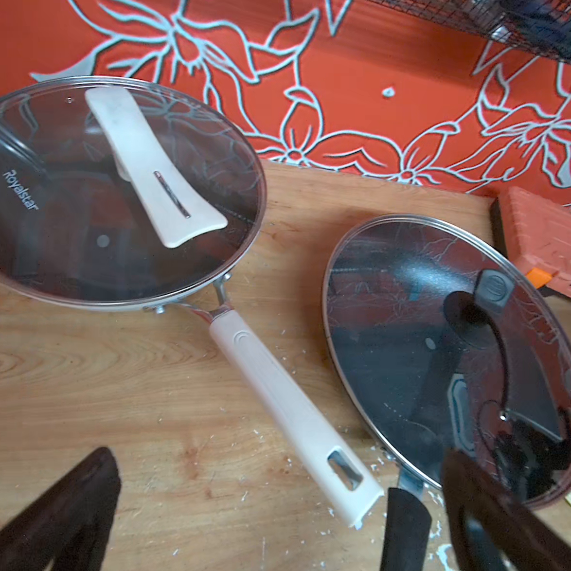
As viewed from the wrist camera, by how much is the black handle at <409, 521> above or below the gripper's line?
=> down: 172 mm
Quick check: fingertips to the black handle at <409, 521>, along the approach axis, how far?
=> approximately 77 mm
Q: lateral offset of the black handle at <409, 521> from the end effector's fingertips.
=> right: 98 mm
